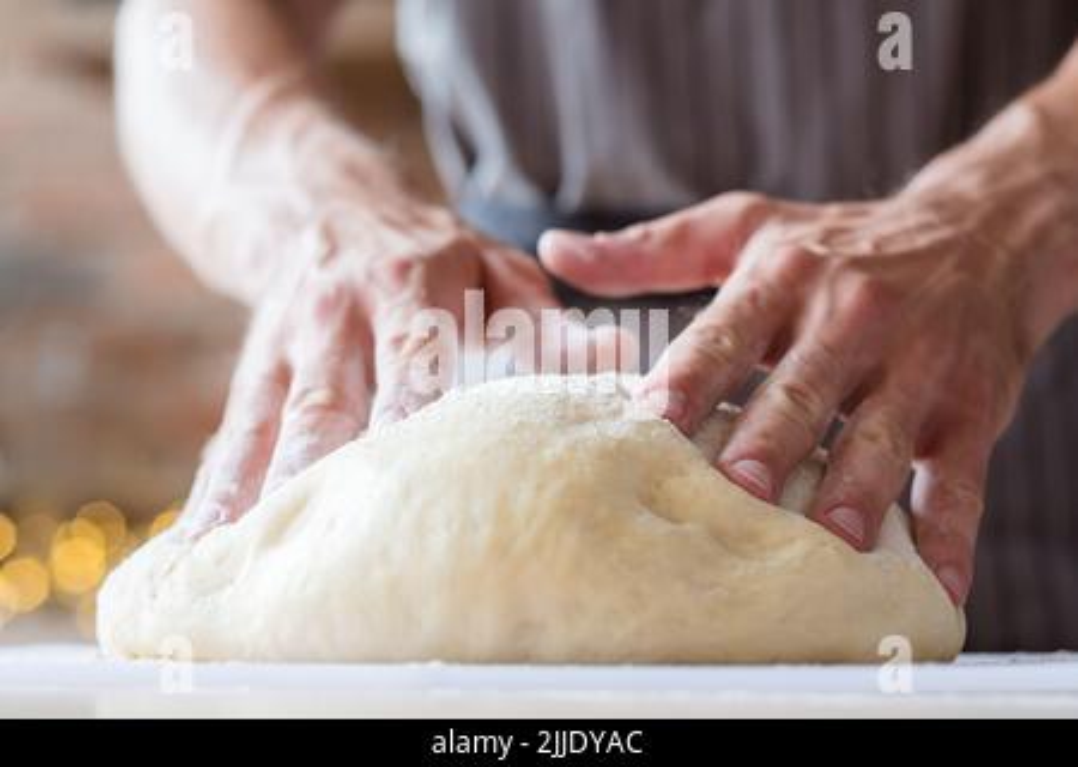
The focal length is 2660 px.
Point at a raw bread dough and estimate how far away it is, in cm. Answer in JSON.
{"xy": [530, 550], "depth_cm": 90.4}
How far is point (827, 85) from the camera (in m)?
1.346
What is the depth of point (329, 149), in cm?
125.2
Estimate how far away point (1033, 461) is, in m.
1.312
